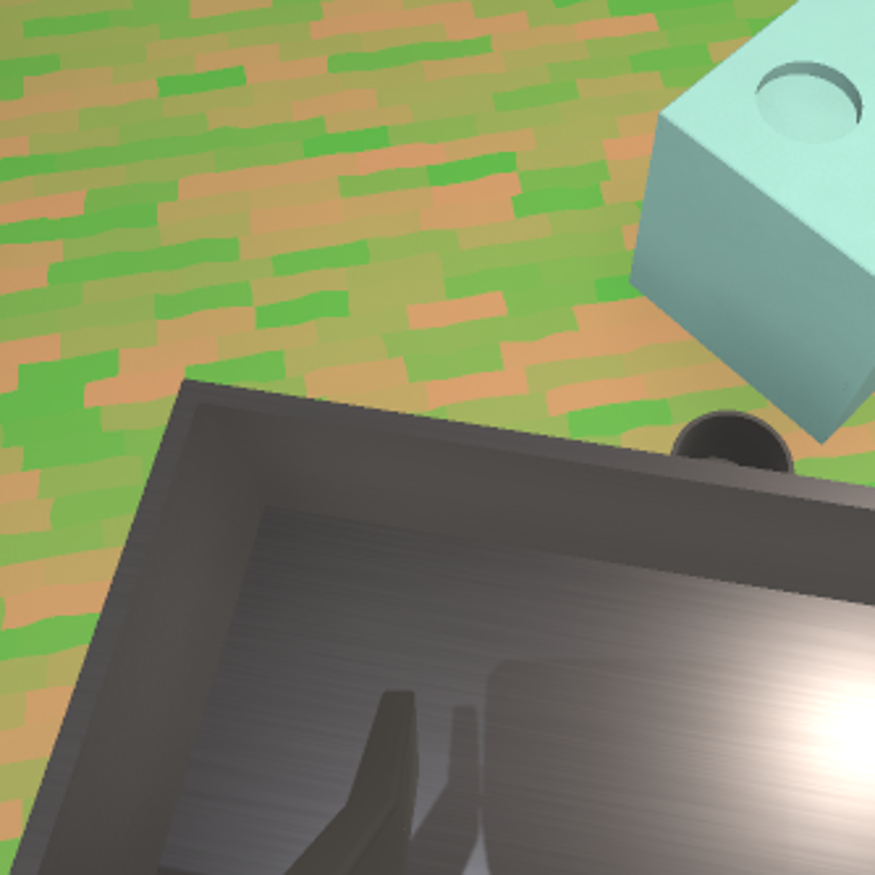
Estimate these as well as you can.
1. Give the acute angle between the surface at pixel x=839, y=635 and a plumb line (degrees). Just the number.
90
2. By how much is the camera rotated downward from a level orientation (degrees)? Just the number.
66
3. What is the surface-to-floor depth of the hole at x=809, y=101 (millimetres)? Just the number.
4
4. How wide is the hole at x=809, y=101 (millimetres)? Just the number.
25
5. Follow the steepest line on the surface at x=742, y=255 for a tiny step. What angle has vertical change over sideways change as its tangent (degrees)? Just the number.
90
